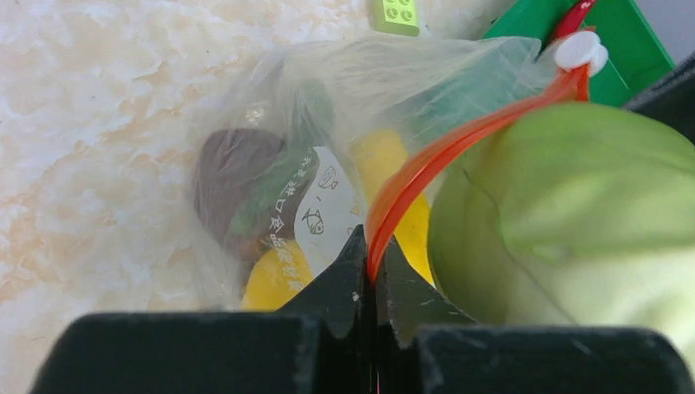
Q1. How much is the distance from the zipper at <443, 148> to the white slider at <580, 49>? Measure in inches. Digits only.
A1. 2.8

Q2. For this image, determine the depth of the zip-top bag at <342, 84>. Measure in inches. Digits only.
A2. 14.4

Q3. Given 7 inches, is the white slider at <580, 49> nearer the camera than that?
A3. yes

Q4. How far away does the zipper at <443, 148> sit from the point where this was shot? Measure in inches. Digits only.
A4. 4.4

